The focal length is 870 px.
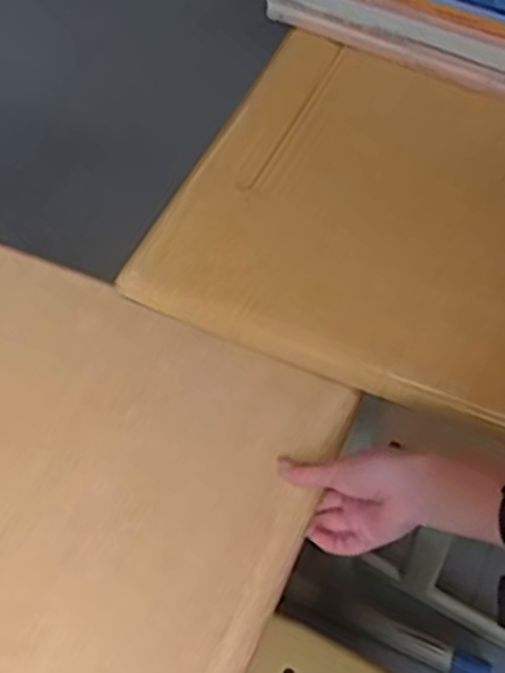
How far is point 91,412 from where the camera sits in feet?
2.21

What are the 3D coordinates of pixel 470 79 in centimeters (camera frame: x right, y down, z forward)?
(21.1, -25.1, 85.1)

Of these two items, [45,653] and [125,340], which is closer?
[45,653]

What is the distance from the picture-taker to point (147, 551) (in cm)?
62.4

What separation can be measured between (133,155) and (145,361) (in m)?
1.21

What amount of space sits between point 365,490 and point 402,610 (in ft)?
2.58

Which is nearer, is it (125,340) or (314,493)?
(314,493)

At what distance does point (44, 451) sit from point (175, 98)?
115.6cm

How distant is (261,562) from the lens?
0.62 m

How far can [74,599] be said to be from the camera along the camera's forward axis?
23.79 inches

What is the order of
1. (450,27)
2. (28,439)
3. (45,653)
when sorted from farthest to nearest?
(450,27)
(28,439)
(45,653)

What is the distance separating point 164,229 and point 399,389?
0.814 feet

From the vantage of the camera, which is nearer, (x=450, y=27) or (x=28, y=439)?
(x=28, y=439)

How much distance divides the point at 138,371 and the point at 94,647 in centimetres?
20.9

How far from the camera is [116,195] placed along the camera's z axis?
1893 mm

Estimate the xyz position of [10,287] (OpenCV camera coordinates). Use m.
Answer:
(-0.209, -0.042, 0.738)

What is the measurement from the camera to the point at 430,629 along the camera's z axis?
1.31 m

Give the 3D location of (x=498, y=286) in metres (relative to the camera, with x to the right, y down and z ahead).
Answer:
(0.207, -0.043, 0.747)

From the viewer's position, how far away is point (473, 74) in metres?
0.84

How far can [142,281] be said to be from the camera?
2.418ft

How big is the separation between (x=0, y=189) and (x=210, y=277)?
1321 mm

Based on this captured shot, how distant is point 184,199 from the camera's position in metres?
0.78

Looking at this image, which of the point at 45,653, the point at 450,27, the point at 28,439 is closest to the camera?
the point at 45,653
